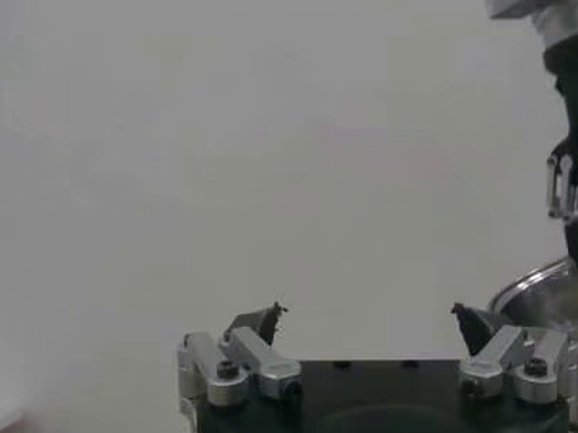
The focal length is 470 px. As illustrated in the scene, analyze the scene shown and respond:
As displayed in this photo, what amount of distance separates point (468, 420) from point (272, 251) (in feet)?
1.73

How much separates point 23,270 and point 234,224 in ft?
1.03

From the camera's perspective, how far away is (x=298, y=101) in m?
0.64

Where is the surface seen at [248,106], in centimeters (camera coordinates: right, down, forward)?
(-5.4, -15.1, 65.1)

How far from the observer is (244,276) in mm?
662

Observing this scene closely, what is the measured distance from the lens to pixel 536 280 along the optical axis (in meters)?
0.44

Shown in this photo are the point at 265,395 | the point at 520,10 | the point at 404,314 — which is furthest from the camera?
the point at 404,314

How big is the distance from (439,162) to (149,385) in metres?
0.51

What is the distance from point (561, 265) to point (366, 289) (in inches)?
10.15

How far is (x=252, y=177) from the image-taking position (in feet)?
2.15

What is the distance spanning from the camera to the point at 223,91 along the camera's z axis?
2.150 feet

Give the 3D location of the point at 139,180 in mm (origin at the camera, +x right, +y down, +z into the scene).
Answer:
(-207, -51, 680)

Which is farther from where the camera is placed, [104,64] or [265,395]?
[104,64]

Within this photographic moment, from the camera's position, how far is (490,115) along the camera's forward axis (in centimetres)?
59.9

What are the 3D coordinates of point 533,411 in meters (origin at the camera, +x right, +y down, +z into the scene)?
(0.073, 0.058, 0.132)

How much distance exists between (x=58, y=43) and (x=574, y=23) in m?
0.66

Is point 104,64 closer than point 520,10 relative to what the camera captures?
No

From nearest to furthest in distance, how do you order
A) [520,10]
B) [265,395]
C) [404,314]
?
1. [265,395]
2. [520,10]
3. [404,314]

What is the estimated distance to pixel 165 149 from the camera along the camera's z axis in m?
0.67

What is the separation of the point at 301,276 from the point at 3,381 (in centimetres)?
45.8

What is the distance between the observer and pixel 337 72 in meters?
0.63

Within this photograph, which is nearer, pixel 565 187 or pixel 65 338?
pixel 565 187

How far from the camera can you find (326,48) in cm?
63.1
